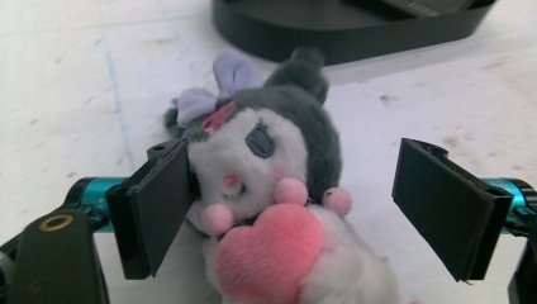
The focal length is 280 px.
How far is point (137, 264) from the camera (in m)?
0.07
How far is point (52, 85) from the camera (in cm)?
17.7
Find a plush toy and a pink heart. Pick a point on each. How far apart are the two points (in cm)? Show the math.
Plush toy: at (288, 255), depth ~ 6.1 cm
Pink heart: at (267, 255), depth ~ 6.2 cm
Difference in the image plane ~ 0.5 cm
Depth difference = 6.2 - 6.1 = 0.1 cm
Distance = sqrt(difference in the image plane**2 + depth difference**2) = sqrt(0.5**2 + 0.1**2) = 0.5 cm
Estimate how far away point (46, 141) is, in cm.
14.9
